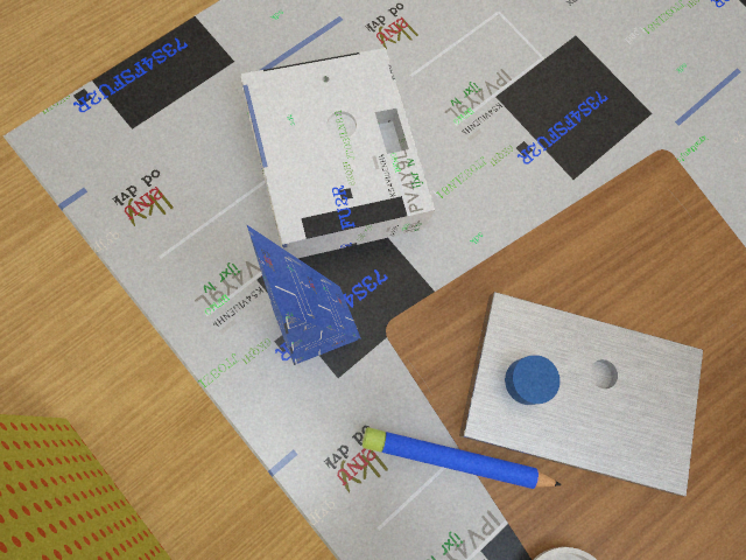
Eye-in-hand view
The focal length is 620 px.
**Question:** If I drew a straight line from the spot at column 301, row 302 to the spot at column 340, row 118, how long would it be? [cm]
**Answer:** 19.7

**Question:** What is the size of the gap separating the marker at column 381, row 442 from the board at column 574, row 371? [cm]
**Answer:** 0.8

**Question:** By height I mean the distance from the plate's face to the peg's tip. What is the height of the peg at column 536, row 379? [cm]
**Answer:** 1.8

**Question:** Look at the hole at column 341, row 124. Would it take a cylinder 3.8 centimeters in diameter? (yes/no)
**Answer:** no

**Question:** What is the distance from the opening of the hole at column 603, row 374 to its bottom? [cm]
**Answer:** 1.0

